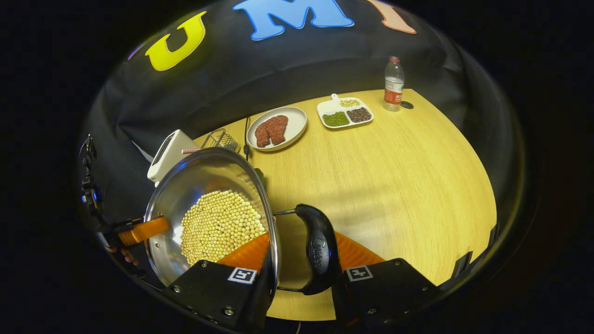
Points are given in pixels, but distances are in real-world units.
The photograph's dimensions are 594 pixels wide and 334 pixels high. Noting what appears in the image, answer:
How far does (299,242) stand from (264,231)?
5.14 inches

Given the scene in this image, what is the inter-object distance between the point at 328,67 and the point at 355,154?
371mm

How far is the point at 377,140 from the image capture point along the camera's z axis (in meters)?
0.342

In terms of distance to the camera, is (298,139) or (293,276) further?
(298,139)

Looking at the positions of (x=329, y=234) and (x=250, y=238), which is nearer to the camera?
(x=329, y=234)

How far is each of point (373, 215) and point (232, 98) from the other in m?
0.634

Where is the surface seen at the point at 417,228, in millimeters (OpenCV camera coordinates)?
(231, 127, 197)

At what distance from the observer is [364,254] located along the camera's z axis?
0.276ft

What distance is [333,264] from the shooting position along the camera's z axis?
8.0 centimetres

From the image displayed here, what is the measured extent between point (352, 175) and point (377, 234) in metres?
0.152

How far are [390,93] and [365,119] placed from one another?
142 mm

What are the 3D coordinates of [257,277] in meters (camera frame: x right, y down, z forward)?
(-0.023, 0.071, 0.063)

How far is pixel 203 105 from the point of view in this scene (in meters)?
0.484

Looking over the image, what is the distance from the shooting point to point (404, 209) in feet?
0.753

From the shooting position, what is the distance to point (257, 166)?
16.44 inches

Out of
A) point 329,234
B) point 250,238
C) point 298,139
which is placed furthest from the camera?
point 298,139

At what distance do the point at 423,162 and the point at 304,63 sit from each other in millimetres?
494

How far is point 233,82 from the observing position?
1.378 feet

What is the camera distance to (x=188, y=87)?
1.231 ft

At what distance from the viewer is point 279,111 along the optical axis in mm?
511

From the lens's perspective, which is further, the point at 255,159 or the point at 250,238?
the point at 255,159

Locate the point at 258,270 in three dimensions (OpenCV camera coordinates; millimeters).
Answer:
(-25, 72, 72)

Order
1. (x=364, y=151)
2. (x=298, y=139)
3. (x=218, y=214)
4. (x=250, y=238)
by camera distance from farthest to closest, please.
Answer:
(x=298, y=139)
(x=364, y=151)
(x=218, y=214)
(x=250, y=238)
